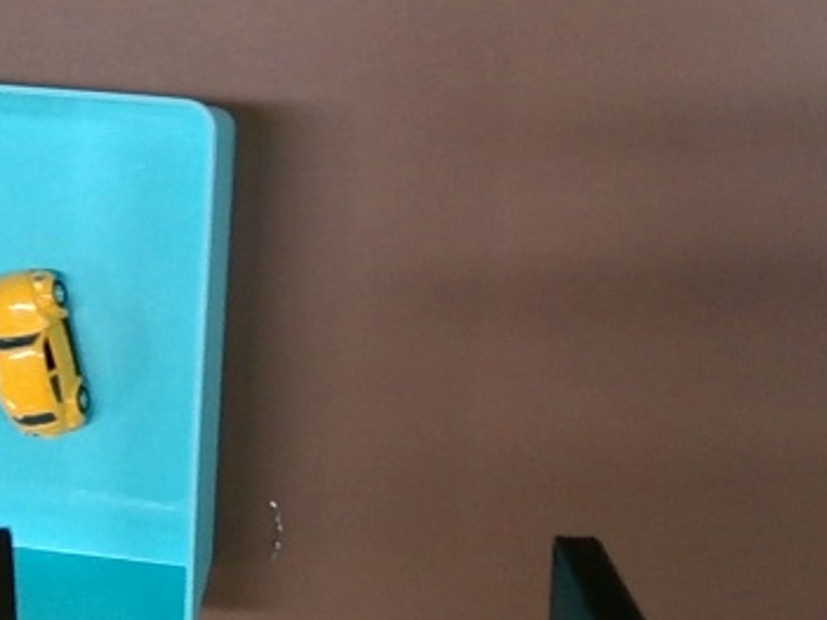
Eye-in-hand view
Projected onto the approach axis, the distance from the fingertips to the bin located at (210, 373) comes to 0.366 m.
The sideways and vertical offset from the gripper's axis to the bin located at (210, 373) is 0.067 m to the left and 0.046 m down.
